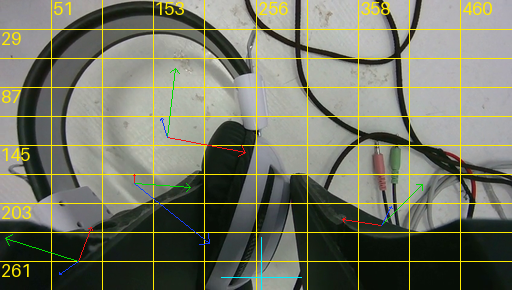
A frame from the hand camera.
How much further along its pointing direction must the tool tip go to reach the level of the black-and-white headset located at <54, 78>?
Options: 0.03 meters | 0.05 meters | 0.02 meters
0.05 meters
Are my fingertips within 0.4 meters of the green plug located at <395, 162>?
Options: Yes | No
Yes
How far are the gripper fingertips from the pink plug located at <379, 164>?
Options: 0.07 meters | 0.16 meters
0.16 meters
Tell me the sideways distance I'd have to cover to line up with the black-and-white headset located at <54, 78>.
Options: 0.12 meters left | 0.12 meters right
0.12 meters left
